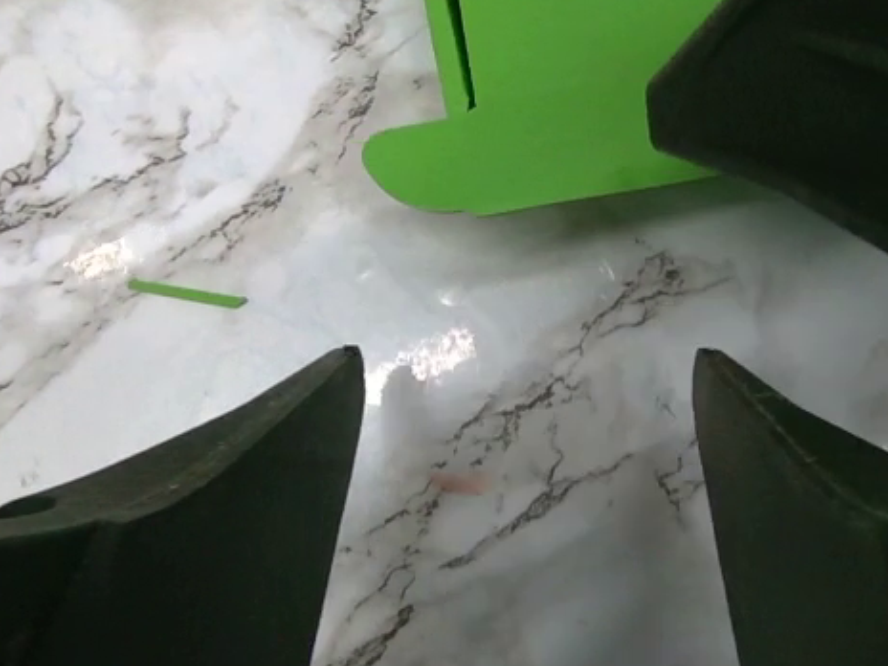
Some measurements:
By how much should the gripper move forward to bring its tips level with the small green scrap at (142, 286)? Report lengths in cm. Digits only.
2.9
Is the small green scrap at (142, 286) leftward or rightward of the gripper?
left
